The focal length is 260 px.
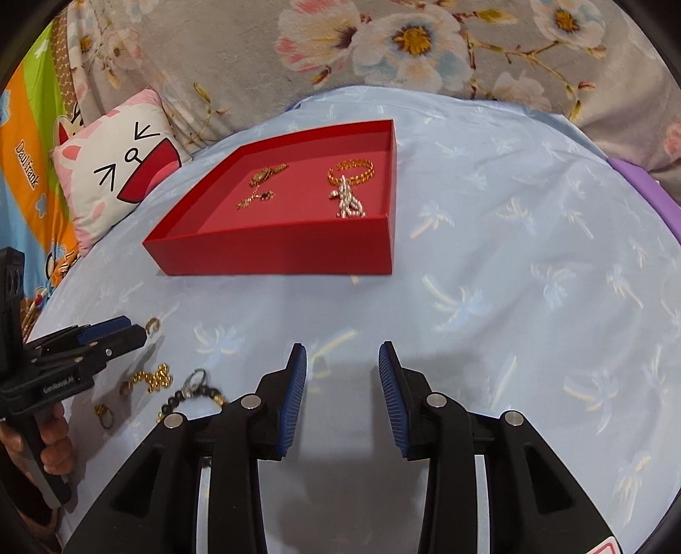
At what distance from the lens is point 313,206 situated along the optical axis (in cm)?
26.7

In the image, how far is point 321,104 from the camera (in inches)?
16.65

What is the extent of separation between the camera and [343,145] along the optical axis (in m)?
0.34

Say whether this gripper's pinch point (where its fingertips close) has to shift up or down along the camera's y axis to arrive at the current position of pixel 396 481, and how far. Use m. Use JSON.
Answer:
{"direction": "down", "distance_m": 0.057}

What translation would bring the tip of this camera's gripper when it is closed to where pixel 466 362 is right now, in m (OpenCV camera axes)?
(0.069, 0.006, 0.003)

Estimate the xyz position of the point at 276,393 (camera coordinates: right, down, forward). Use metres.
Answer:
(-0.023, 0.038, 0.087)

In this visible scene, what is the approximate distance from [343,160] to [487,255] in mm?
244

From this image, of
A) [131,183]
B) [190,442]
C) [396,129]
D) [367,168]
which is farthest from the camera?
[131,183]

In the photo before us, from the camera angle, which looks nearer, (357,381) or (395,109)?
(357,381)

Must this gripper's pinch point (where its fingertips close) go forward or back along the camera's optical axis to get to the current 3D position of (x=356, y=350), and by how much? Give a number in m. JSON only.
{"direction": "forward", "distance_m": 0.024}

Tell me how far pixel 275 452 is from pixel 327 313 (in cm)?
11.4

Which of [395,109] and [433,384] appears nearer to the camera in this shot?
[433,384]

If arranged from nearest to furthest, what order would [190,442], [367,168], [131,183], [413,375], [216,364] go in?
1. [190,442]
2. [413,375]
3. [216,364]
4. [367,168]
5. [131,183]

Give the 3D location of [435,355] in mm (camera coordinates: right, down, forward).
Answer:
(53, 39, 140)

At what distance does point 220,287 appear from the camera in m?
0.21

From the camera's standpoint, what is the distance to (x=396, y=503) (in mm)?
91

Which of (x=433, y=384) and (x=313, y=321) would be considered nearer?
(x=433, y=384)

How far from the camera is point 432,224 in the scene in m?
0.22

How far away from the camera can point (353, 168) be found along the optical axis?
0.31 meters

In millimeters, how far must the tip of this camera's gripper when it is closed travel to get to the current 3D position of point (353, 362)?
21

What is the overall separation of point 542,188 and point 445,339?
23.4 centimetres

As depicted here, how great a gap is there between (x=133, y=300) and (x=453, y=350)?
1.057 ft

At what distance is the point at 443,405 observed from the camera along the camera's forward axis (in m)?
0.07

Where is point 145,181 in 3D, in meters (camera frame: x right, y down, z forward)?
(-0.460, -0.246, 0.454)

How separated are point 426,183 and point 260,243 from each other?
189 millimetres

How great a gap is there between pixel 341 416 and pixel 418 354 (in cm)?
5.5

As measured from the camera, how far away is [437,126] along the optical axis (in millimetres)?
328
